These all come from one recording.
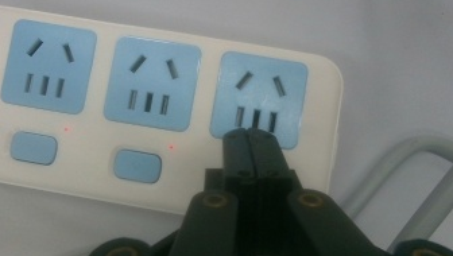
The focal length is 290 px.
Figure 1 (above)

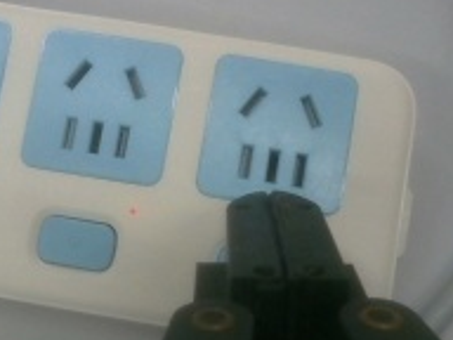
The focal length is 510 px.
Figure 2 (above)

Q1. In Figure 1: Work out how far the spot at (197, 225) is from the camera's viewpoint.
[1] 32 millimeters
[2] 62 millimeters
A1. 2

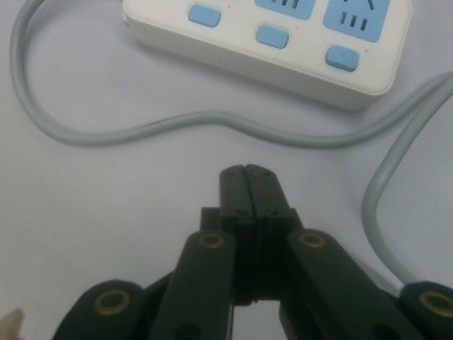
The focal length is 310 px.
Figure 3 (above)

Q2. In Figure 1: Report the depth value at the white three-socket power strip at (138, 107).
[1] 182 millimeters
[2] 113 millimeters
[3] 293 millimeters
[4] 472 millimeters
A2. 2

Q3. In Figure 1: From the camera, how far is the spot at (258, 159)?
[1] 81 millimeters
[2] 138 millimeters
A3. 1

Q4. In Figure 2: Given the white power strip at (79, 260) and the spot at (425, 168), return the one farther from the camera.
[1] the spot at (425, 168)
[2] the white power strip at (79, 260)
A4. 1

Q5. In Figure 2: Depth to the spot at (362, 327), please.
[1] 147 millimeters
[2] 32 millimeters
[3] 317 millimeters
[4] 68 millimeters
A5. 4

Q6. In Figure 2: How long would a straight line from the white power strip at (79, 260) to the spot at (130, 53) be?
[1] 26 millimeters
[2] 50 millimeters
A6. 2

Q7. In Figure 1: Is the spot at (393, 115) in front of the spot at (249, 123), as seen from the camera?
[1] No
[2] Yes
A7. 1

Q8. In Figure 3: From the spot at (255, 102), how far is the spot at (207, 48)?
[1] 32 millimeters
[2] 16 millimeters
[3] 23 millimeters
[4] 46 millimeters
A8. 4

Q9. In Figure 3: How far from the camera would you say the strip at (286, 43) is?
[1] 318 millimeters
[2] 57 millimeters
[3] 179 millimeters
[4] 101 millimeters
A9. 3

